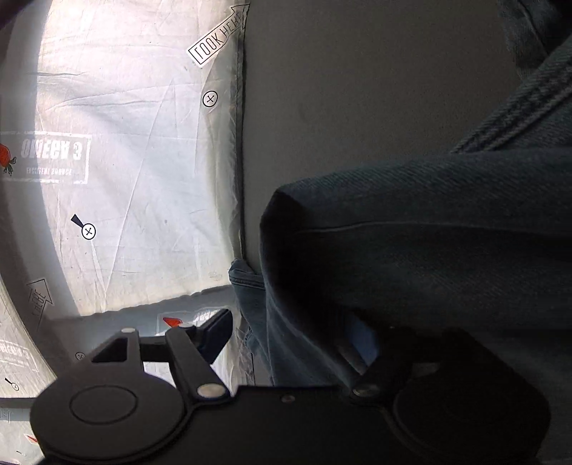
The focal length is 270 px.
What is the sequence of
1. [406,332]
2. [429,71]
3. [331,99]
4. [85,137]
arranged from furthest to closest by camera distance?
[85,137], [331,99], [429,71], [406,332]

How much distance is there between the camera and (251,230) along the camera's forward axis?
1.441ft

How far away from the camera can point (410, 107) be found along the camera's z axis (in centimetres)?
13.3

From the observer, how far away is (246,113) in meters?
0.376

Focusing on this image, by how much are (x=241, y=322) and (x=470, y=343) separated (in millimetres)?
532

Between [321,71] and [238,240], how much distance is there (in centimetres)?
34.0

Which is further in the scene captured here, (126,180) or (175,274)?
(175,274)

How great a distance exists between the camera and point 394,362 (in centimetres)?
6.8

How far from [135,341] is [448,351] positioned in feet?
0.351

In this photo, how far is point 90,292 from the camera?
369 millimetres

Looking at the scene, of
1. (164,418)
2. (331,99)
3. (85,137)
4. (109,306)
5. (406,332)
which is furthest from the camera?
(109,306)

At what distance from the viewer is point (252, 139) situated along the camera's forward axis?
0.364 metres

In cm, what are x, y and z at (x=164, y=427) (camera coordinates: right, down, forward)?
(-2.6, 3.7, 4.1)

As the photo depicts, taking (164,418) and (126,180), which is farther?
(126,180)

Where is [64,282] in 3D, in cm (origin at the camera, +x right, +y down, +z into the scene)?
(-39.9, 6.1, 33.5)

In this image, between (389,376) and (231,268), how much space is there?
42.4cm

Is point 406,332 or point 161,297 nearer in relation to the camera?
point 406,332

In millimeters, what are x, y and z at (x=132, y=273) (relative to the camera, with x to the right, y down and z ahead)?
(-281, 47, 407)

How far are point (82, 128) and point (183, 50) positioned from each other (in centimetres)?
20.3

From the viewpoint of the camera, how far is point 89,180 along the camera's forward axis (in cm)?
31.2

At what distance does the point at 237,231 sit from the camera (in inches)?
18.59

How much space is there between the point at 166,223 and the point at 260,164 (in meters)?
0.192

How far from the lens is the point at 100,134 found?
29.7 cm
